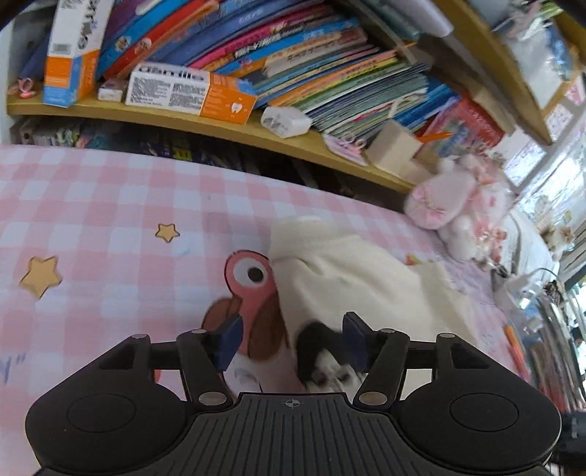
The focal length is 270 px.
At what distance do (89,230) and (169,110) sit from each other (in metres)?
0.15

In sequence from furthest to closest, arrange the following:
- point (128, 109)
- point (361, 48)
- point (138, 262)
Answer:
point (361, 48) > point (128, 109) > point (138, 262)

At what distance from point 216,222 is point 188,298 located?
0.08 meters

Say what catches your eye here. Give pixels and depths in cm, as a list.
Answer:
- pink-checked bed cover [110,205]: 18.7 cm

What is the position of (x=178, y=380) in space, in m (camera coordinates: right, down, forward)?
(-0.067, 0.075, 0.137)

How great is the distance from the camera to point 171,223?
207mm

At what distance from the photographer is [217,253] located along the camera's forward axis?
0.689 ft

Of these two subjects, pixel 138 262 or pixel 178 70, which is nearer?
pixel 138 262

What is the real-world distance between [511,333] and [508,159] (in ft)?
1.29

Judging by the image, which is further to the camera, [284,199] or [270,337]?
[284,199]

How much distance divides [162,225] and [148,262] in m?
0.04

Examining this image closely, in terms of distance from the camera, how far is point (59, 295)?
12.7cm

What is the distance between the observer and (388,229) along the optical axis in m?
0.36

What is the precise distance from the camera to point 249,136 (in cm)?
28.4

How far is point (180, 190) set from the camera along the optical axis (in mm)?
234

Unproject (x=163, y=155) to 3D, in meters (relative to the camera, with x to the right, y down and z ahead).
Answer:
(-0.179, -0.133, 0.328)

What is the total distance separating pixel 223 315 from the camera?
18.0 cm

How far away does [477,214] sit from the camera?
36.8cm
